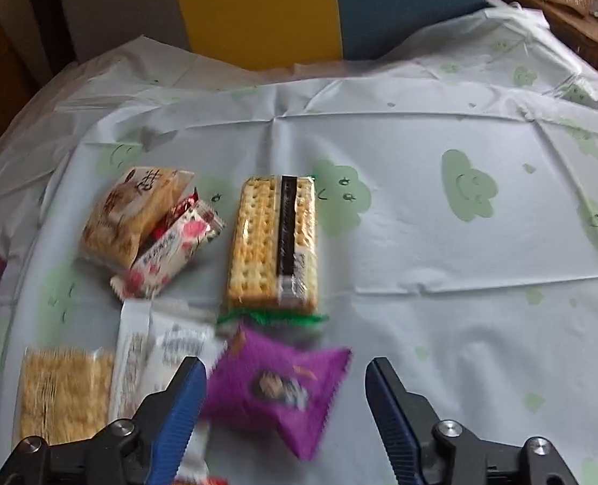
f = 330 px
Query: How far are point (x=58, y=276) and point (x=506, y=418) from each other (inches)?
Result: That's roughly 12.4 inches.
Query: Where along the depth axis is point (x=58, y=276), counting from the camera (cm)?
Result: Around 21.0 centimeters.
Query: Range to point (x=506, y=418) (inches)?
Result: Looks like 5.0 inches.
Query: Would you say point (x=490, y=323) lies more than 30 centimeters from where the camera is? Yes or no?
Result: no
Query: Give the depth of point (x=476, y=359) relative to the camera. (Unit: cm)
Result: About 14.9 centimeters from the camera.
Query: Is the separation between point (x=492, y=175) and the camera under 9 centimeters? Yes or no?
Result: no
